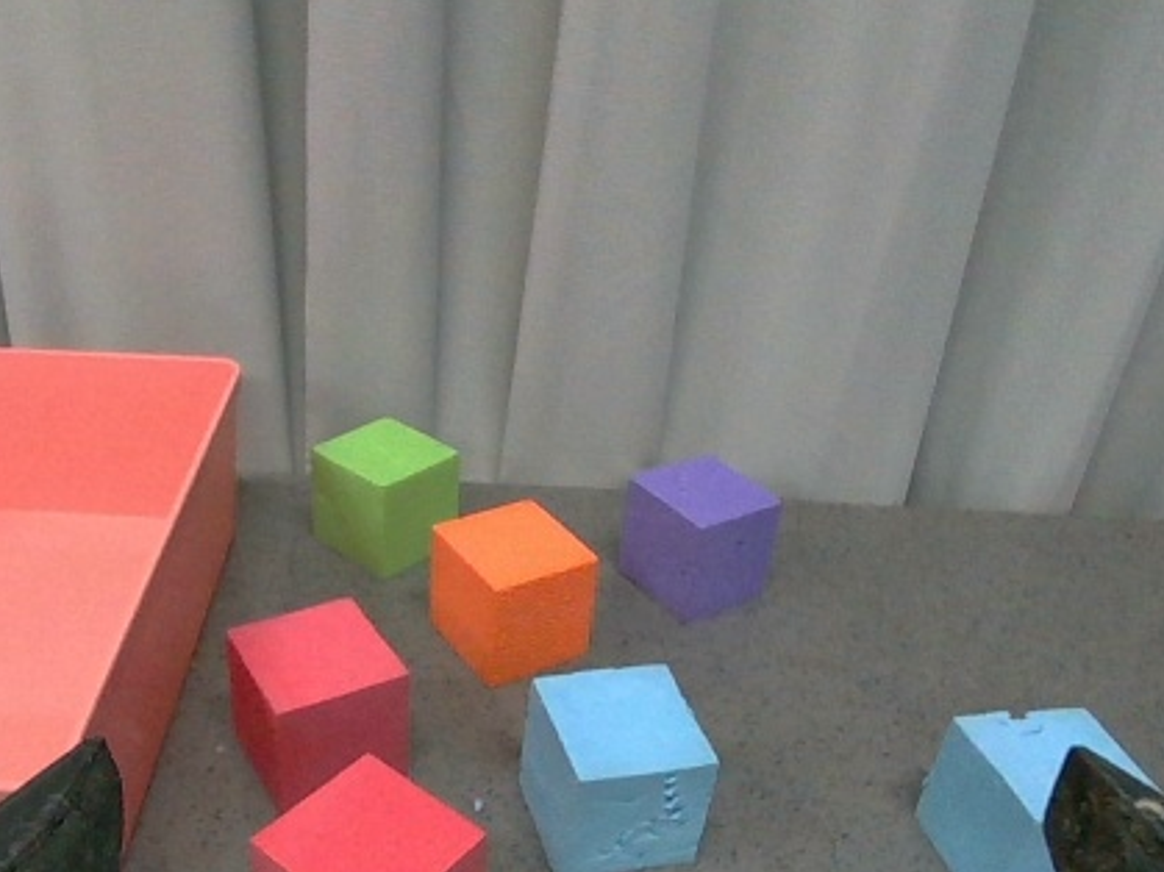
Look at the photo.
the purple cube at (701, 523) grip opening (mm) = 84
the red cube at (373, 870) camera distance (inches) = 14.8
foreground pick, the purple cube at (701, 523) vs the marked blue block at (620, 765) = marked blue block
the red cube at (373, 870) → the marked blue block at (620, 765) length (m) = 0.107
